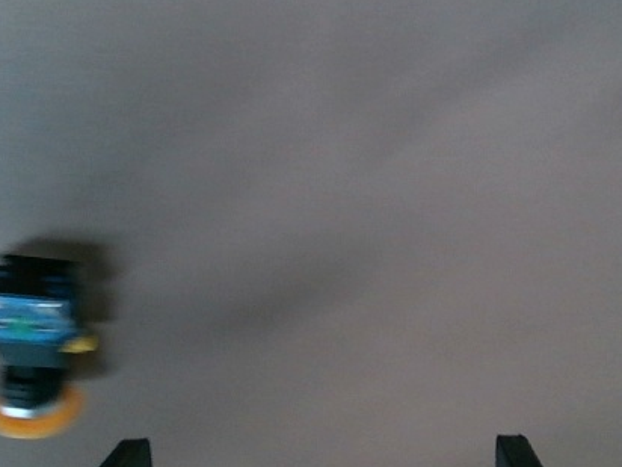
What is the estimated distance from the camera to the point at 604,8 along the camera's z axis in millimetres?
218

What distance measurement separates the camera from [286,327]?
294 mm

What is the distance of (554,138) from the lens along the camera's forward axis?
0.808ft

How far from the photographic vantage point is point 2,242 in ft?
0.859

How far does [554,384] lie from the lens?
1.077 ft

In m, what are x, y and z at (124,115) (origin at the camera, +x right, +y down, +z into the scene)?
(-0.072, -0.046, 0.234)

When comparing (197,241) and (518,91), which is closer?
(518,91)

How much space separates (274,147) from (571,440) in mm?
270

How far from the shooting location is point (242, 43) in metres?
0.221

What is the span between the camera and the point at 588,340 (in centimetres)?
31.1

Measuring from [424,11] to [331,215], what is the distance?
0.094m

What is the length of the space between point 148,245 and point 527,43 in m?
0.181

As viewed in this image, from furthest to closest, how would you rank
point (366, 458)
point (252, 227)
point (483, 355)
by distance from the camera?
point (366, 458) > point (483, 355) > point (252, 227)

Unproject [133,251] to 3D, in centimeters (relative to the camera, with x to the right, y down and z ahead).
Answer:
(-7.8, 0.8, 26.7)

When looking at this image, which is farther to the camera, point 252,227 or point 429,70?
point 252,227

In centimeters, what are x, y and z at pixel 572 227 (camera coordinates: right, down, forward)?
(12.6, -0.3, 27.1)

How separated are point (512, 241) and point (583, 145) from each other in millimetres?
55

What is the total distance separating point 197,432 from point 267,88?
20.1cm

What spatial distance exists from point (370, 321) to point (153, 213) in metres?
0.117

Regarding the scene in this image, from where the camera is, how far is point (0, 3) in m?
0.211

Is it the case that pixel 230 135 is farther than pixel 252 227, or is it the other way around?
pixel 252 227

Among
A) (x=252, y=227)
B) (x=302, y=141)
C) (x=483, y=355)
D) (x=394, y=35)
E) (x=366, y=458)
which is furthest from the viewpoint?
(x=366, y=458)

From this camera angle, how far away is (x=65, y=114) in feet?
0.764
